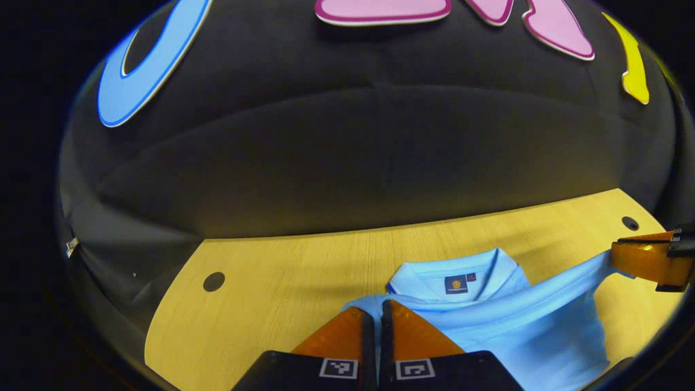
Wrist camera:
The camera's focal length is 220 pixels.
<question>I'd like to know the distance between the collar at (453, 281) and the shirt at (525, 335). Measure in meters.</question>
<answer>Around 0.130 m.</answer>
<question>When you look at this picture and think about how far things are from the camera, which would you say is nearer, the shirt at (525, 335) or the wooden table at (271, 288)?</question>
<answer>The shirt.</answer>
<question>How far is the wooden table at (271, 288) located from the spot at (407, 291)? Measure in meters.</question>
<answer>Around 0.193 m.</answer>
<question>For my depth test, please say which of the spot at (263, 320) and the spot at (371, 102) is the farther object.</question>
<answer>The spot at (263, 320).</answer>
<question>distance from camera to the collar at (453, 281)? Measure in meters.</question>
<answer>Around 0.238 m.</answer>
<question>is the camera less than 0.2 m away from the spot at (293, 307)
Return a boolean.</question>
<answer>False</answer>
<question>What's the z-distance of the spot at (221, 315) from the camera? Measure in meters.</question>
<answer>Around 0.240 m.</answer>
